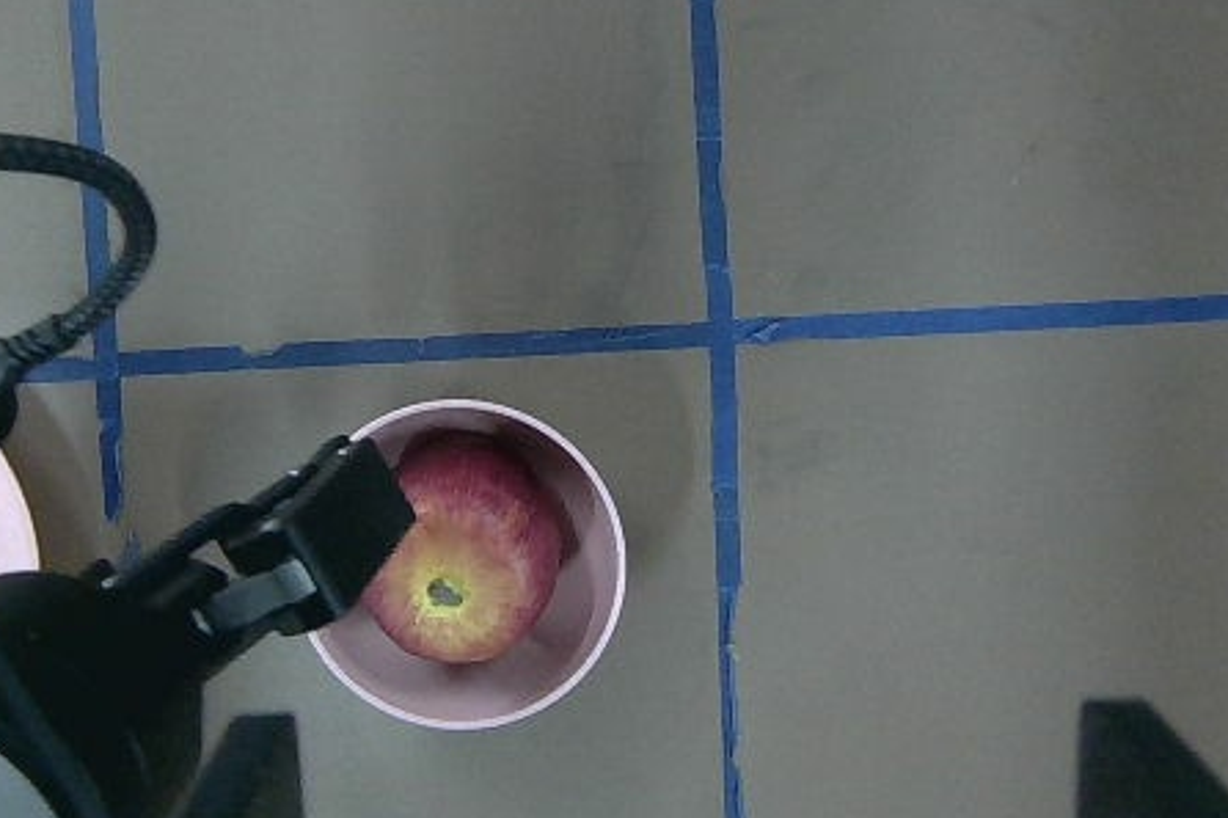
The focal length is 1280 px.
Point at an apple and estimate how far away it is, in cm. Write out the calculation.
Position in the image: (461, 590)
Edge pixels: (439, 658), (498, 443)
Apparent size = sqrt((498 - 439)**2 + (658 - 443)**2) = 223 px
Actual size ~ 7.8 cm
Distance from the camera = focal length * actual size / apparent size = 1280 * 7.8 / 223 = 44.8 cm
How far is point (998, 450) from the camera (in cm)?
49.9
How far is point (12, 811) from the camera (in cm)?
21.0
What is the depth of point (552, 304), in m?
0.500
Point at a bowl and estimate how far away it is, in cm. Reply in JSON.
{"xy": [455, 698], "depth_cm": 46.8}
